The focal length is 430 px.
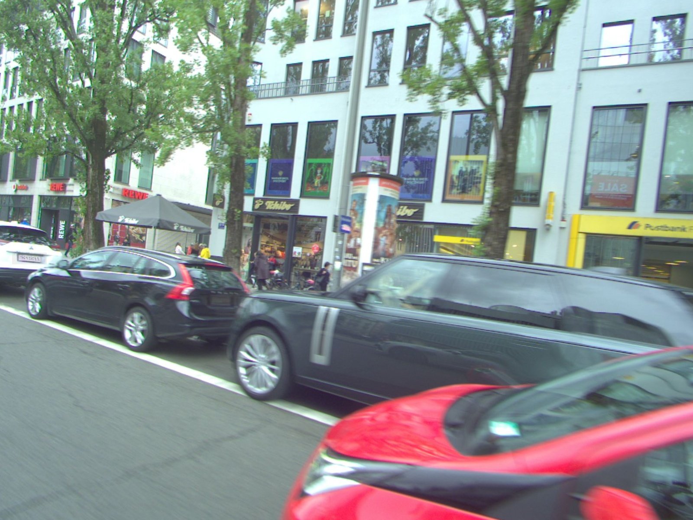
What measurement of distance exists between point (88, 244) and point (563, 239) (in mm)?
17946

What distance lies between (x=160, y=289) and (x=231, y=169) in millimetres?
7348

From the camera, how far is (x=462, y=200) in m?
17.0

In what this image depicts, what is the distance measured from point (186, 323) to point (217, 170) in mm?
5993

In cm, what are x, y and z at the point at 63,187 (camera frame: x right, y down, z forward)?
(-2117, -519, 3121)

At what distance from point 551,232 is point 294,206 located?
10957 mm

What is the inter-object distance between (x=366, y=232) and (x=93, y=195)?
11435mm

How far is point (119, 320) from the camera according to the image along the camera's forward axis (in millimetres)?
6297

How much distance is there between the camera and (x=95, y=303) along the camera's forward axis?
6.47 meters

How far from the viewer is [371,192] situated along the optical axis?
1182cm

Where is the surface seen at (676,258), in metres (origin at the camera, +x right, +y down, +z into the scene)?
(11.86, -0.05, 15.94)

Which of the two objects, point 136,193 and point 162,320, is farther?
point 136,193

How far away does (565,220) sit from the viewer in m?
15.7

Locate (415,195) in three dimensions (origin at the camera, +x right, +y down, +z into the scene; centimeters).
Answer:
(283, -256, 1789)

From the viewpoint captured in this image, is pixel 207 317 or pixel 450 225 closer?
pixel 207 317

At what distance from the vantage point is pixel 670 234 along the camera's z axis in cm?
1430

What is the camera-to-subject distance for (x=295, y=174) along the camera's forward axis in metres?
20.5

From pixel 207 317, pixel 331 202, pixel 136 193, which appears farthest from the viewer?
pixel 136 193

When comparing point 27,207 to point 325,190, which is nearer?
point 325,190

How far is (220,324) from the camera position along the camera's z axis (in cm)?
631

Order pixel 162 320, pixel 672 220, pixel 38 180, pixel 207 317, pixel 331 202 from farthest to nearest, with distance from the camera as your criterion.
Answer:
pixel 38 180 → pixel 331 202 → pixel 672 220 → pixel 207 317 → pixel 162 320

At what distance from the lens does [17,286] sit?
31.6ft

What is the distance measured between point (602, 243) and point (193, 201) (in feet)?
97.9
